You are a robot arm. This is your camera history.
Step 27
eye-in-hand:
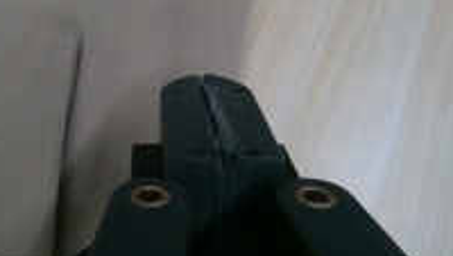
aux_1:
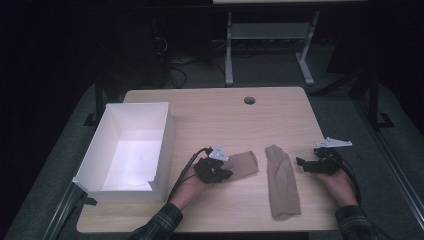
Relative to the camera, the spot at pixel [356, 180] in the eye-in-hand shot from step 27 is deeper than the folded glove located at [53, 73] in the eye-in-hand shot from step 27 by 1.1 inches.
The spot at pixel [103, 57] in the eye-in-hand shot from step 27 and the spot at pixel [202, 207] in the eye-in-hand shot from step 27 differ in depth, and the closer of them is the spot at pixel [202, 207] in the eye-in-hand shot from step 27.
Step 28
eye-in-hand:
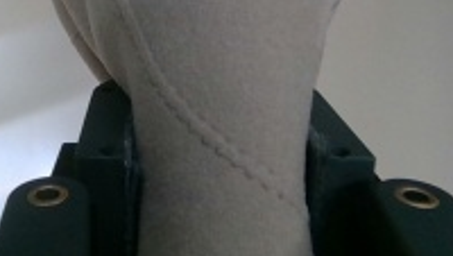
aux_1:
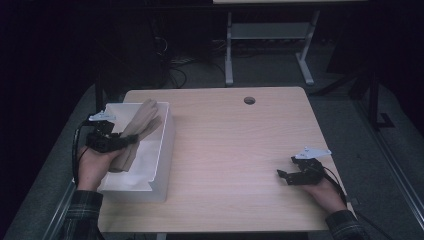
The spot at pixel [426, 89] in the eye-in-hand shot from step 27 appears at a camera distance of 6.3 inches.
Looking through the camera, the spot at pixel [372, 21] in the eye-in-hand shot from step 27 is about 6.5 inches away.
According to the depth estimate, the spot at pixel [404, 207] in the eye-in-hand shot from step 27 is 5.7 inches from the camera.
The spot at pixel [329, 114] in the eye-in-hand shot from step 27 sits 5.9 inches from the camera.
